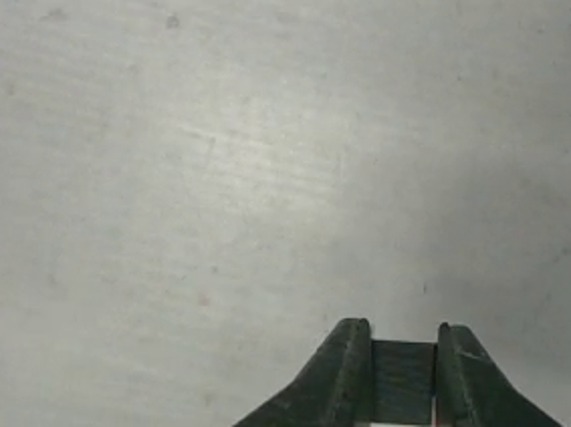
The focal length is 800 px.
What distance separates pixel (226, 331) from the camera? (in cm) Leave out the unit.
19.1

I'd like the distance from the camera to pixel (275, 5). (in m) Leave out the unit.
0.164

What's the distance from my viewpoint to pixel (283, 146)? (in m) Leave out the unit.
0.173

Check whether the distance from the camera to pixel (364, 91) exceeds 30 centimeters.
no

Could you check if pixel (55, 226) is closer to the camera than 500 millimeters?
yes

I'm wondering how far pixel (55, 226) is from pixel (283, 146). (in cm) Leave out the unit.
5.7

